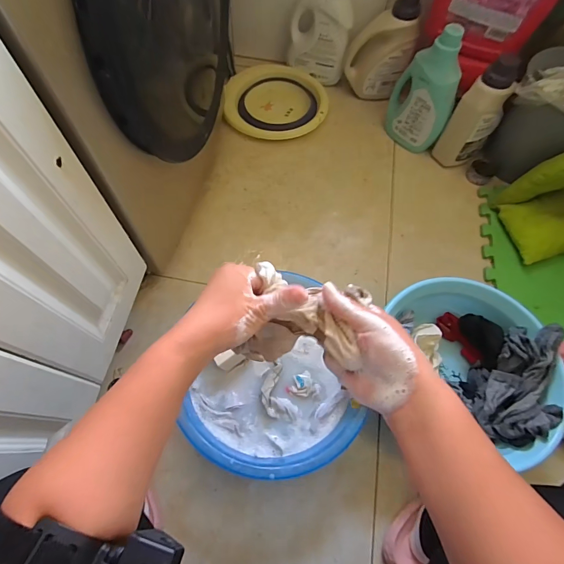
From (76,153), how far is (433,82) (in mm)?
828

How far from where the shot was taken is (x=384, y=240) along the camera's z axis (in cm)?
88.6

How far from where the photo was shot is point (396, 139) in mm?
1055

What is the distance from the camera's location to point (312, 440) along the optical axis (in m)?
0.622

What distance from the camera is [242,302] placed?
29.2 cm

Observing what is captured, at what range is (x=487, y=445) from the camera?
0.854ft

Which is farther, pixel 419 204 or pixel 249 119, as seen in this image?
pixel 249 119

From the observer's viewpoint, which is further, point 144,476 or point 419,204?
point 419,204

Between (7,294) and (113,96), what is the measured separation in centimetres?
26.7

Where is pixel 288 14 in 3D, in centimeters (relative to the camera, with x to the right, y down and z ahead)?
(1.8, -77.9, 102.6)

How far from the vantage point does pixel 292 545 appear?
0.613 metres

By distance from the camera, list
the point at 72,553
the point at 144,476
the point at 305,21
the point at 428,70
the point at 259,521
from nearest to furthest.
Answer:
the point at 72,553 < the point at 144,476 < the point at 259,521 < the point at 428,70 < the point at 305,21

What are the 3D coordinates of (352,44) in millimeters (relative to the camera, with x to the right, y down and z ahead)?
(204, -693, 1034)

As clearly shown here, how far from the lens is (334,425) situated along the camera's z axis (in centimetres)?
63.3

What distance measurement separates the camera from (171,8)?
2.297 ft

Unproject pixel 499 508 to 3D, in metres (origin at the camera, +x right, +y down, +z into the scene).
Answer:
(0.143, 0.149, 0.234)

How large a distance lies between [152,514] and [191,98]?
89.2 centimetres

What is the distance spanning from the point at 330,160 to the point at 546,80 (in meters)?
0.544

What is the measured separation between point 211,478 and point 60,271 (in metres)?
0.452

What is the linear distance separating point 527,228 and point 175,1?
939mm

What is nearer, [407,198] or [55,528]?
[55,528]

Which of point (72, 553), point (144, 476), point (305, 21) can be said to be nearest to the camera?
point (72, 553)

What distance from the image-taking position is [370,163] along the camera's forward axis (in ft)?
3.342
